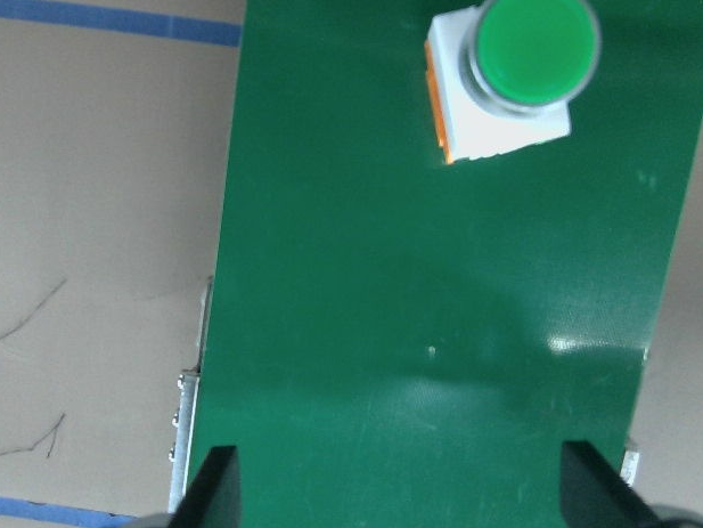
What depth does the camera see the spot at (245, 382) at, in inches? The spot at (245, 382) sits 7.1 inches from the camera.
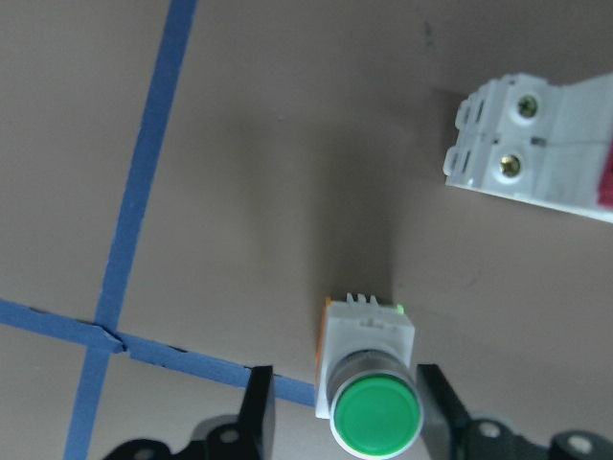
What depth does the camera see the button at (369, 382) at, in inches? The button at (369, 382) sits 4.8 inches from the camera.
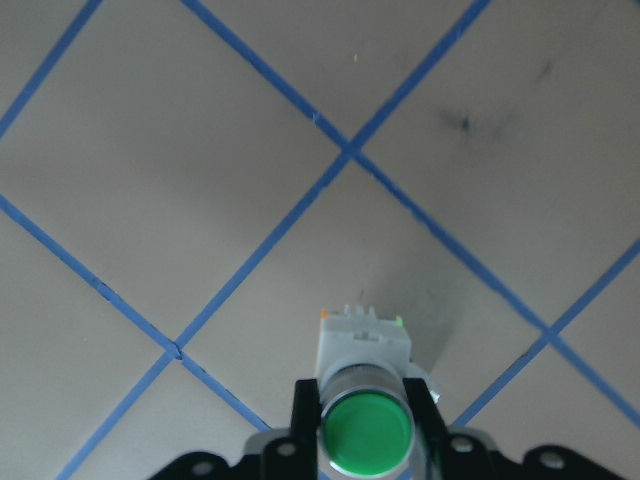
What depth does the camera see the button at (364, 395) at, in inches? The button at (364, 395) sits 4.8 inches from the camera.
